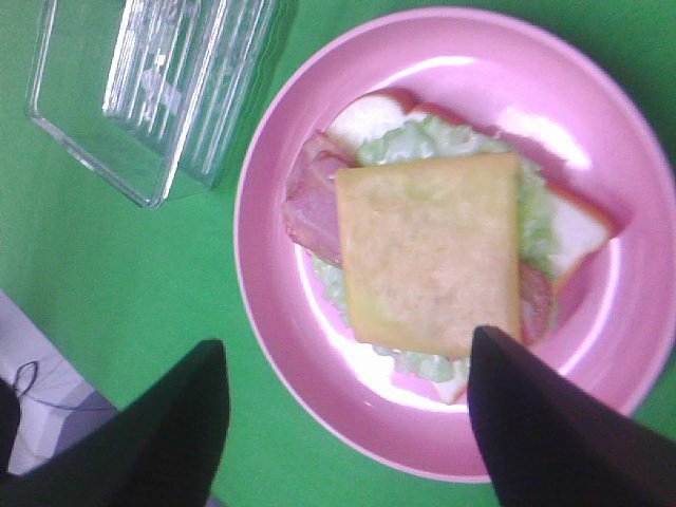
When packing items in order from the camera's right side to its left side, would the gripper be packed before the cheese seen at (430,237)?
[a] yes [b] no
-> [b]
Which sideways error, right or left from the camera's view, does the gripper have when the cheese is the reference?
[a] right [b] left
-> [b]
